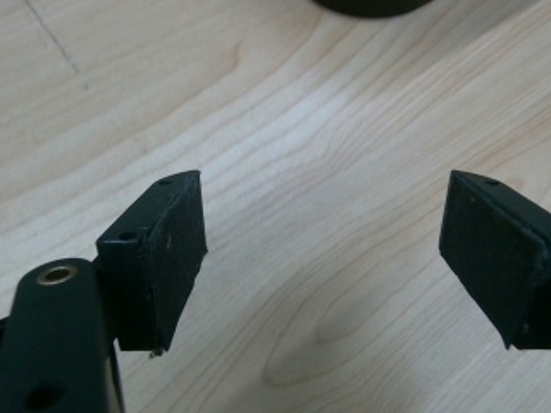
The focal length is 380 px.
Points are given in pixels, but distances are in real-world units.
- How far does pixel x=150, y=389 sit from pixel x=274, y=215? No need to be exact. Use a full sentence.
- Pixel x=274, y=215 and pixel x=150, y=389 are 72 mm apart.
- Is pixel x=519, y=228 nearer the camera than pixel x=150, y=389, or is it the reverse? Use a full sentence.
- Weighing pixel x=519, y=228 against pixel x=150, y=389 for camera distance, the nearer is pixel x=519, y=228.
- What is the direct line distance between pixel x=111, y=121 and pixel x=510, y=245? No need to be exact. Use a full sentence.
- Pixel x=111, y=121 and pixel x=510, y=245 sit about 156 mm from each other.
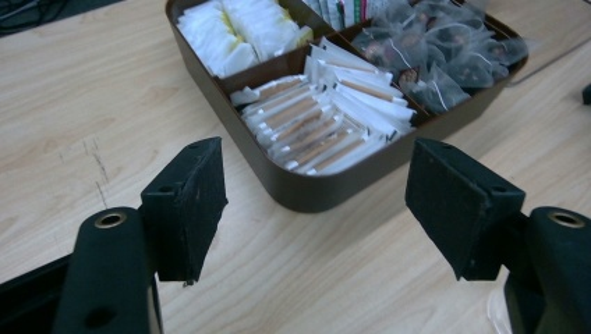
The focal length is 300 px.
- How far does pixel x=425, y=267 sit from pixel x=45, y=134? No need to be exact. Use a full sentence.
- Pixel x=45, y=134 and pixel x=425, y=267 are 351 mm apart.
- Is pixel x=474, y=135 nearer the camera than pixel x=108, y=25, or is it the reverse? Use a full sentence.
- Weighing pixel x=474, y=135 against pixel x=108, y=25 for camera distance, the nearer is pixel x=474, y=135.
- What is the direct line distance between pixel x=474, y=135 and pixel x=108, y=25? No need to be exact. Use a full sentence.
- Pixel x=474, y=135 and pixel x=108, y=25 sit about 427 mm from each other.
